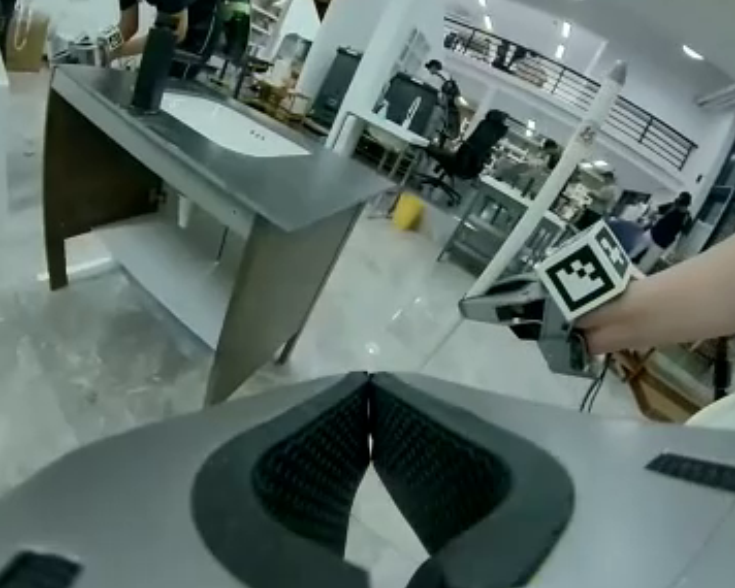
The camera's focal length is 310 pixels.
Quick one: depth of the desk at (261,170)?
Roughly 44.8 centimeters from the viewpoint.
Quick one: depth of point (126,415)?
Roughly 72.7 centimeters from the viewpoint.
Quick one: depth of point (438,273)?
Roughly 232.5 centimeters from the viewpoint.
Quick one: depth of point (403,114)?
Roughly 250.0 centimeters from the viewpoint.
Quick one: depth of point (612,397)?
Roughly 195.4 centimeters from the viewpoint.
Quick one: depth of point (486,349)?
Roughly 180.2 centimeters from the viewpoint.
